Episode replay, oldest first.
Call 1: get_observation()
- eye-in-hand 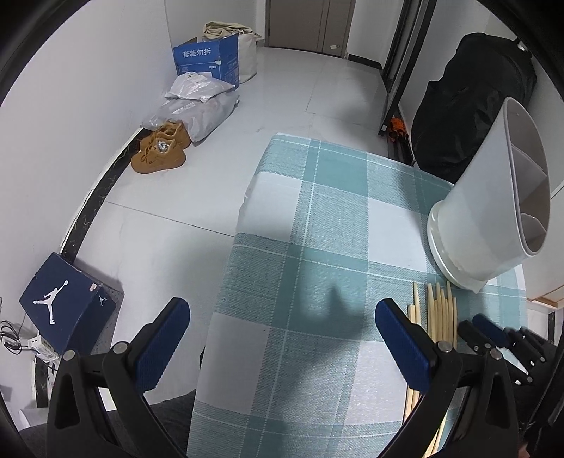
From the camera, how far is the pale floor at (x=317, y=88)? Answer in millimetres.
approximately 1138 millimeters
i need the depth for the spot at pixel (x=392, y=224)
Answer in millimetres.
approximately 204 millimeters
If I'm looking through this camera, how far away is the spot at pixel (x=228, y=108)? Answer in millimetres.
approximately 882 millimeters
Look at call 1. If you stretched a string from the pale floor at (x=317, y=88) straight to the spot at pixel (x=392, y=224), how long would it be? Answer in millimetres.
approximately 1350 millimeters
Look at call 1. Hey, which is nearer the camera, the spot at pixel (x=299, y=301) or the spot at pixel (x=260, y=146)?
the spot at pixel (x=299, y=301)
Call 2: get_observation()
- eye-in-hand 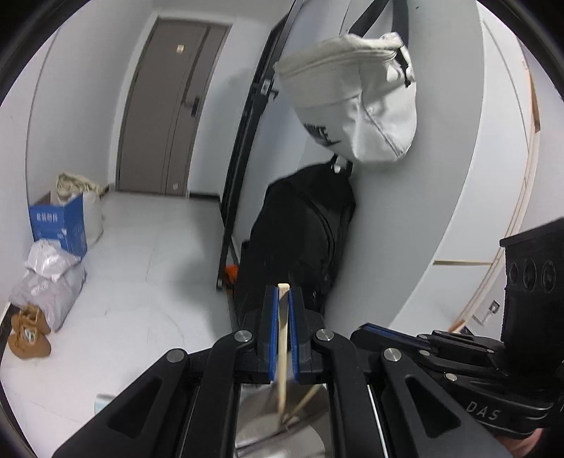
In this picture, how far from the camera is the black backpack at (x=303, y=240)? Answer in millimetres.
approximately 373 millimeters
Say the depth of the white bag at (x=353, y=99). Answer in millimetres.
approximately 235 millimeters
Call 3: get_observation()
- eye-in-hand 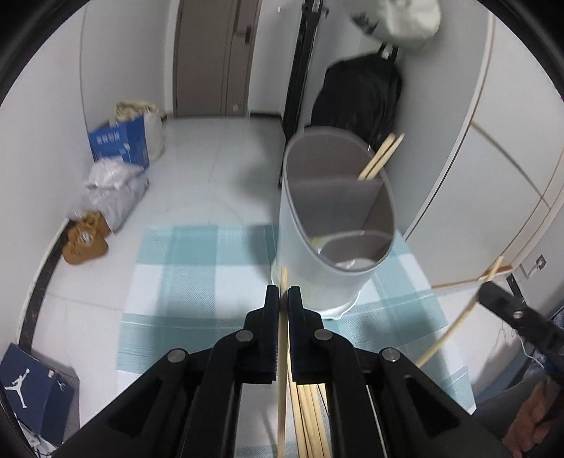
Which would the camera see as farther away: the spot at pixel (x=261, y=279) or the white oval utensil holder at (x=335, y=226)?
the spot at pixel (x=261, y=279)
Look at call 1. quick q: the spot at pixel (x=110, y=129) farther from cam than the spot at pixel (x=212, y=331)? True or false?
true
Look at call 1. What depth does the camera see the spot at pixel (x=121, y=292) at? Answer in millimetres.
approximately 533 millimeters
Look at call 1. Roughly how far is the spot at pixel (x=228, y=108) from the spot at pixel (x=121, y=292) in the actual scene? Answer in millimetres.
approximately 905 millimeters
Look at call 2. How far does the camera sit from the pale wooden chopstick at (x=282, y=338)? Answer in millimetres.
approximately 114 millimeters
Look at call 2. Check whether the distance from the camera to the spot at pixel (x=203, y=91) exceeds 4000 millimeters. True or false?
false
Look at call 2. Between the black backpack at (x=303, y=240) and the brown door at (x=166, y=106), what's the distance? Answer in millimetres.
approximately 2183 millimeters
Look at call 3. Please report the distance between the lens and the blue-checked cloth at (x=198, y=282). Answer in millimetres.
approximately 271 millimeters
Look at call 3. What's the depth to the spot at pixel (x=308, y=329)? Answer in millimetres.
approximately 87 millimeters
